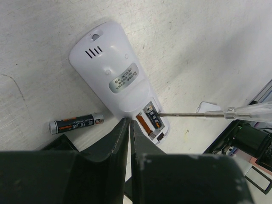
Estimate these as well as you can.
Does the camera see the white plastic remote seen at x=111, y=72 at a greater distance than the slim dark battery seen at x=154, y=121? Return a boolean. false
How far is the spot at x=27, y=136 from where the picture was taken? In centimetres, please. 11.9cm.
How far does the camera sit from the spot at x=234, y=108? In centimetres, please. I'd say 11.4cm.
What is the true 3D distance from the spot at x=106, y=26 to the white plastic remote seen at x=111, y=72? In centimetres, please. 2.9cm or so.
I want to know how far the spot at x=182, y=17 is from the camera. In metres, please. It's roughly 0.167m from the lens.
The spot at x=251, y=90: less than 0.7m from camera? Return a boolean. true
